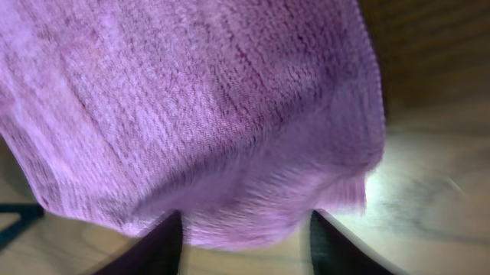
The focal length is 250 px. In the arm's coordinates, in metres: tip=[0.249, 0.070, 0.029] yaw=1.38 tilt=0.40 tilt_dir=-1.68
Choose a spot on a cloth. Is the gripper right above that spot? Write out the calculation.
Cloth: pixel (191, 106)
Going straight down, the gripper lands at: (260, 195)
Error right in the image ≈ -0.046 m
Error up in the image ≈ 0.030 m
Image right, in the arm's axes = (cos(yaw), sin(yaw)) = (cos(1.38), sin(1.38)) = (0.190, 0.982)
Image up, in the arm's axes = (-sin(yaw), cos(yaw)) = (-0.982, 0.190)
Move = error right · image right + error up · image up = -0.046 · (0.190, 0.982) + 0.030 · (-0.982, 0.190) = (-0.038, -0.039) m
New position = tip + move = (0.249, 0.070) + (-0.038, -0.039) = (0.211, 0.031) m
Distance to move = √((-0.038)² + (-0.039)²) = 0.054 m
Lined up (within 0.02 m)? 0.054 ≥ 0.02, so no
